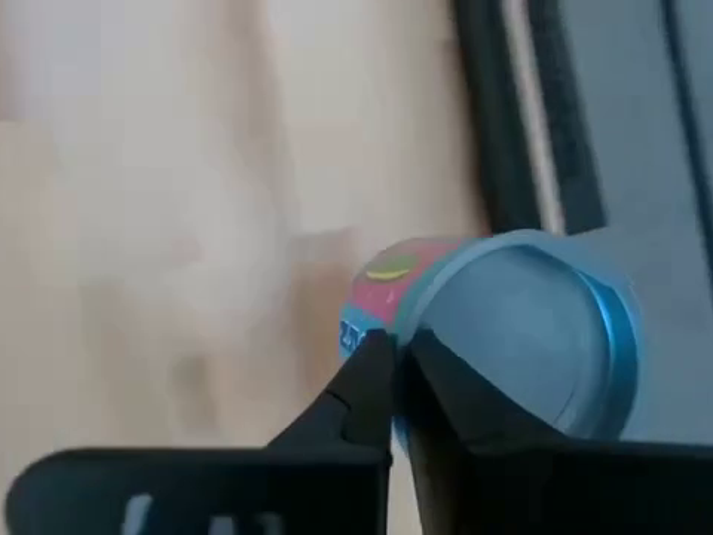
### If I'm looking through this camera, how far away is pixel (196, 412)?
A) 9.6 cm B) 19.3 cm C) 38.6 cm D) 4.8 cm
B) 19.3 cm

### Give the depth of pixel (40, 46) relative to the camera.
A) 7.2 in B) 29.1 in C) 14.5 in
A) 7.2 in

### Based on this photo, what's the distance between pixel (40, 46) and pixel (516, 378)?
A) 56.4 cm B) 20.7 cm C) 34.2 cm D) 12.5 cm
B) 20.7 cm

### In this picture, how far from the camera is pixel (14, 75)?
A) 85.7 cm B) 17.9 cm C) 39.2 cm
B) 17.9 cm

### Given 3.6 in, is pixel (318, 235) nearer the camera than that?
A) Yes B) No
B) No

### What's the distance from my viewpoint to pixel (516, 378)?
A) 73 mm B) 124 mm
B) 124 mm

